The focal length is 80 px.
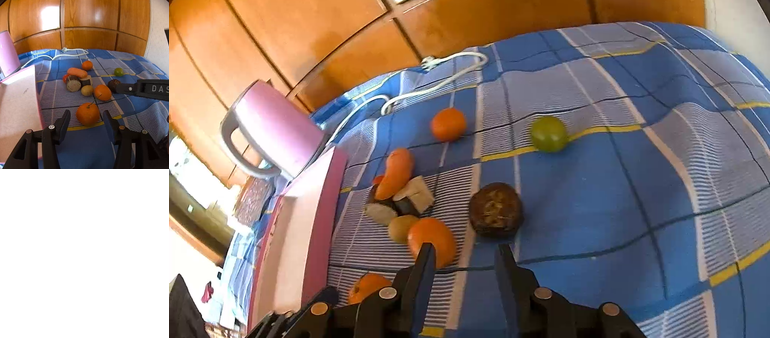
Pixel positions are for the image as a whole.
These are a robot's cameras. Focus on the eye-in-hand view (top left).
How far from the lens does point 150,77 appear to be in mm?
272

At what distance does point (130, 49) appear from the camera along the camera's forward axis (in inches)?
22.10

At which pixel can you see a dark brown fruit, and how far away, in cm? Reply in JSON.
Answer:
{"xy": [113, 84], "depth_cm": 19.4}

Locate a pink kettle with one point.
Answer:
[2,54]

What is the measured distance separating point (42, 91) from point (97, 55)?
329mm

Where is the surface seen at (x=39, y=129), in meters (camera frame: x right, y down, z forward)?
(-0.081, 0.078, 0.108)

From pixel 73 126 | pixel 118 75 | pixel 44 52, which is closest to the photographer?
pixel 73 126

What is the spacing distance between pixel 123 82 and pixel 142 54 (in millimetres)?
675

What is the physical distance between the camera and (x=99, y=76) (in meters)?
0.257

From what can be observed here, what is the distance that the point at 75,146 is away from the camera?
0.095m

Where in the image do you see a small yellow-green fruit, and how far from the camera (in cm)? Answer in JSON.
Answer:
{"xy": [87, 90], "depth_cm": 17.5}

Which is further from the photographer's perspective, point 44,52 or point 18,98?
point 44,52

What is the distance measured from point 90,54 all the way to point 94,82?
0.233m

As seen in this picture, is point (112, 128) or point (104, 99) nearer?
point (112, 128)

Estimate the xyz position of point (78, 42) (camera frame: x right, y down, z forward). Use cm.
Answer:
(-4.1, -27.6, 47.1)

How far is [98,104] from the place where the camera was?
165mm

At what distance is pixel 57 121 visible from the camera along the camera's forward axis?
0.082 m

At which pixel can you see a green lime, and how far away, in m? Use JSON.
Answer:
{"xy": [118, 72], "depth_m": 0.250}

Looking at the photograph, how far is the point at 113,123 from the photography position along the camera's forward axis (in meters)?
0.074

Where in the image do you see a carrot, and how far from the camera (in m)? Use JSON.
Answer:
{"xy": [77, 72], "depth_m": 0.205}

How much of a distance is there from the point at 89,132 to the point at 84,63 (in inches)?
8.59

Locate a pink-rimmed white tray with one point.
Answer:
[11, 104]

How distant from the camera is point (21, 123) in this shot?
112 millimetres
